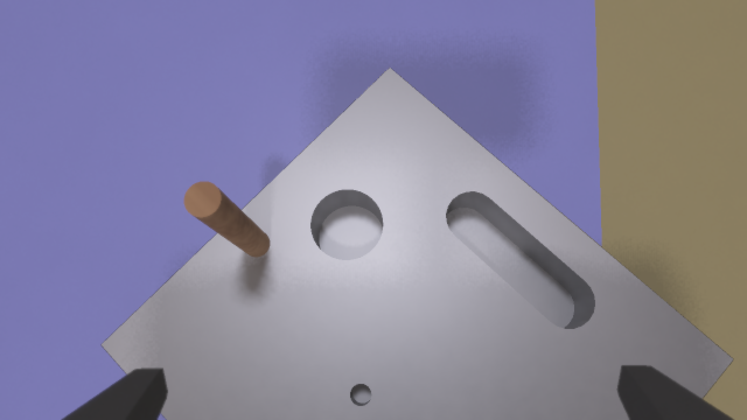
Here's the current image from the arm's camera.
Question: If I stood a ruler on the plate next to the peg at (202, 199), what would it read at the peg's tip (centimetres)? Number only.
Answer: 5.8

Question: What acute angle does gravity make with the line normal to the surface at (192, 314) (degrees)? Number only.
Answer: 0

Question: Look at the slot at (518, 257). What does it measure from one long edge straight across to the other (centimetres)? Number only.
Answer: 1.8

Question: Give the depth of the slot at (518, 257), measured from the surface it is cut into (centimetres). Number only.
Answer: 2.2

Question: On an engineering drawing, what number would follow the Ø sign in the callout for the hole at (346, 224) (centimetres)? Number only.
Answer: 2.6

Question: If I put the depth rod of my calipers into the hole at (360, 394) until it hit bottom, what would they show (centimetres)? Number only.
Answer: 1.1

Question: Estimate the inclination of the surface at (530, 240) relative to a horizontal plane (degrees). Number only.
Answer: 89

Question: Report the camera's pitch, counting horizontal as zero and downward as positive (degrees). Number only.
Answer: 75

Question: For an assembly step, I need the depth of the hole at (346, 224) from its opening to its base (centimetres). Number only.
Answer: 2.3

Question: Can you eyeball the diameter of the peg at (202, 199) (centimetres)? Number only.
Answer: 0.9

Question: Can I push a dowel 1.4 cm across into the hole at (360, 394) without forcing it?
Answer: No.

